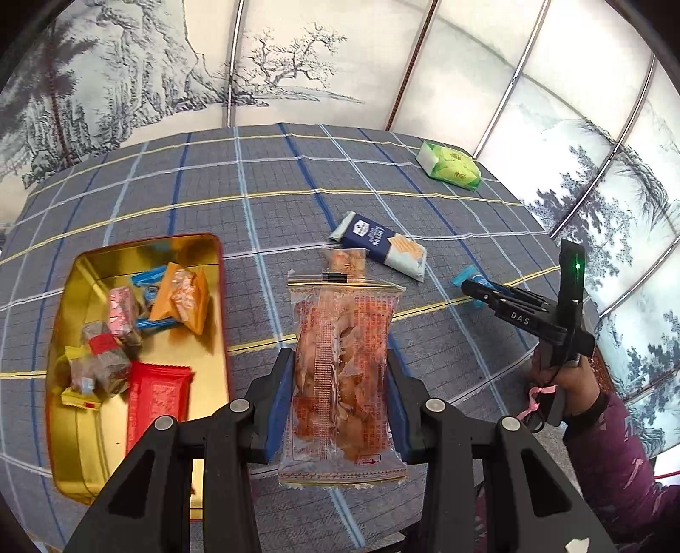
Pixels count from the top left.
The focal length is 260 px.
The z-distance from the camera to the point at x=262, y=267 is 28 cm.
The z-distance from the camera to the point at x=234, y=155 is 40 cm.
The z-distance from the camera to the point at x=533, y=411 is 23 cm.
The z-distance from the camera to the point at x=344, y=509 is 16 cm.
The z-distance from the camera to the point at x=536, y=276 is 41 cm.
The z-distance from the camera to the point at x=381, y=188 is 43 cm.
